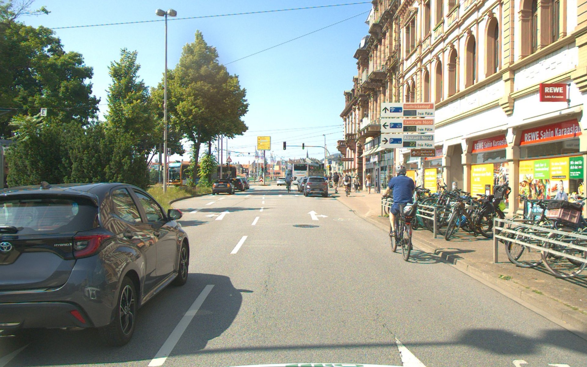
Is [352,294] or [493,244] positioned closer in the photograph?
[352,294]

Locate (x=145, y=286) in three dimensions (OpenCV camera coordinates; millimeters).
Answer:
(-1715, 1125, 5529)

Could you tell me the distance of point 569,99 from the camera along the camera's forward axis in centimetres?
1423

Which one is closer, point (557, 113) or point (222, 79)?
point (557, 113)

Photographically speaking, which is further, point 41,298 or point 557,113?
point 557,113

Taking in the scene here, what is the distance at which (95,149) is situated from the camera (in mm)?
15981

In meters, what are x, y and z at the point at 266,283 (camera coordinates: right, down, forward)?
(-0.45, 1.39, 7.02)

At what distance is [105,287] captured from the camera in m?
4.06

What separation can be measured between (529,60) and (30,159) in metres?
16.5

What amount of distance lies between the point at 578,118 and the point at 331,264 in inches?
385

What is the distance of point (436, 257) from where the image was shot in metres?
9.65

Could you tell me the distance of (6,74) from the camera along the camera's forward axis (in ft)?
125

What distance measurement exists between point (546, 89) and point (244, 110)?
1313 inches

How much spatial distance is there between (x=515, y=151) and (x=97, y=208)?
54.5 ft

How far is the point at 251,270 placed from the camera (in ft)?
26.3

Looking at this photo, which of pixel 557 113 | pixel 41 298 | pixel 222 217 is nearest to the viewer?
pixel 41 298

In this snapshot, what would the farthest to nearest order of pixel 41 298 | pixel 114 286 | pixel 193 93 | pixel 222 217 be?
pixel 193 93, pixel 222 217, pixel 114 286, pixel 41 298

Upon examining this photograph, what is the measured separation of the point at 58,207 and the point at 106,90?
20268mm

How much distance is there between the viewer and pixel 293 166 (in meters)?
74.1

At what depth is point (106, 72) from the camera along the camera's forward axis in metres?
22.3

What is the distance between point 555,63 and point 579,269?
9803 millimetres

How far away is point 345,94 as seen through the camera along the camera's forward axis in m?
70.6

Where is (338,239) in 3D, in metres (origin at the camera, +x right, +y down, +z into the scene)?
(0.99, 1.38, 12.22)
